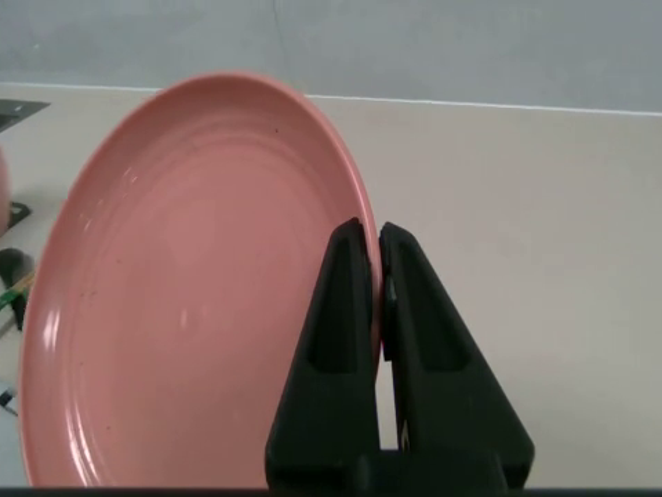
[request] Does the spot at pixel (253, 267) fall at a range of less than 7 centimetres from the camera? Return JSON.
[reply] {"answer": false}
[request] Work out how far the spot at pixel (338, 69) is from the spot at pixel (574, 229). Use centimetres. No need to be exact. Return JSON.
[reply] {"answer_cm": 45}
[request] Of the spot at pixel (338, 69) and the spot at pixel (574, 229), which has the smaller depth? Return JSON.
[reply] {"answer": "spot at pixel (574, 229)"}
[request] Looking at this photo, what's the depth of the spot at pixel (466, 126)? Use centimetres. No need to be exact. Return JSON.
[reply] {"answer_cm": 60}
